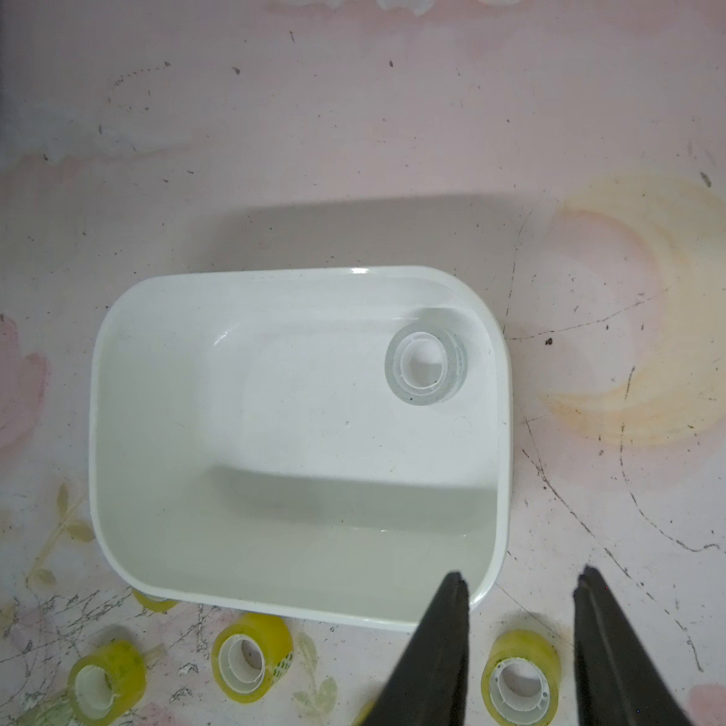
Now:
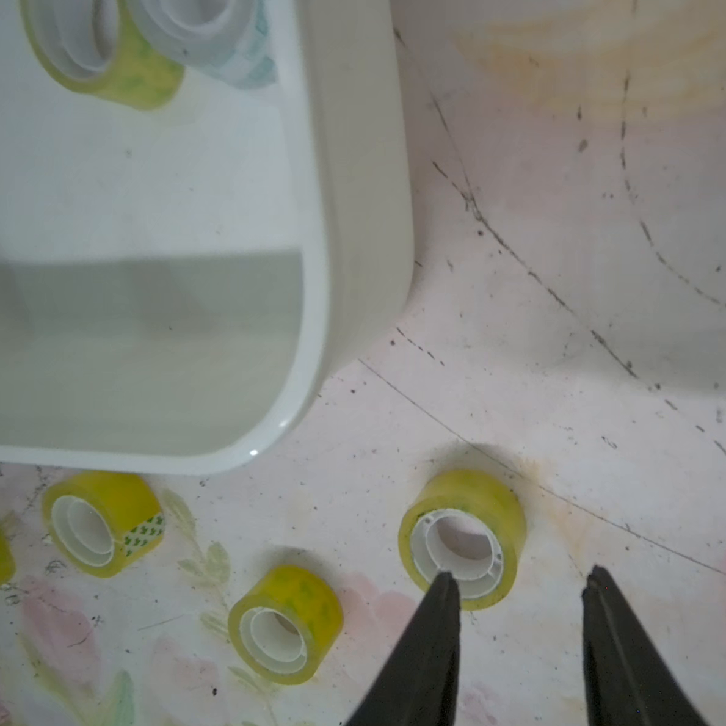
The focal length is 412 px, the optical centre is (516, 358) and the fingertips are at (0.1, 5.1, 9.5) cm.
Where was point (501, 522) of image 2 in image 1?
[549, 668]
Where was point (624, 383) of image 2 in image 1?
[623, 580]
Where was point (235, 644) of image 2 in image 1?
out of view
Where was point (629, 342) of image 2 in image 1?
[625, 556]
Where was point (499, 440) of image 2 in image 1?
[547, 611]
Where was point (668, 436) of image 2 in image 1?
[649, 615]
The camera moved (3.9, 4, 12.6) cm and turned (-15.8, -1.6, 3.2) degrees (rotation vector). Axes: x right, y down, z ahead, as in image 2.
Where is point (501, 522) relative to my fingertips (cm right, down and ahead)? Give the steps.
In image 1: (549, 668)
Lens distortion: small
Without the rotation = (549, 668) rotated by (15.8, 1.6, -3.2) degrees = (567, 516)
Disparity in x = 567 - 501 = 66 px
Pixels from centre = 567 - 516 = 51 px
Depth = (focal length * move right - pixels from centre * move ahead) / disparity = (412 * 3.9 - 51 * 12.6) / 66 = (1606.8 - 642.6) / 66 = 964.2 / 66 = 14.6 cm
Right of the camera ~ -0.5 cm
Down from the camera ~ 5.4 cm
Offset = (right, down, depth) - fingertips = (-0.5, 5.4, 14.6) - (0.1, 5.1, 9.5) = (-0.6, 0.3, 5.1) cm
Between the fingers? no
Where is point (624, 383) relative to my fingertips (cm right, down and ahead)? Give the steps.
In image 1: (623, 580)
Lens distortion: small, but non-square pixels can throw off triangulation
Depth by eye ~ 13.8 cm
Right of the camera = (x - centre x) * depth / focal length = (624 - 516) * 13.8 / 412 = 3.6 cm
Down from the camera = (y - centre y) * depth / focal length = (383 - 358) * 13.8 / 412 = 0.8 cm
Offset = (right, down, depth) - fingertips = (3.6, 0.8, 13.8) - (0.1, 5.1, 9.5) = (3.5, -4.3, 4.3) cm
Between the fingers? no
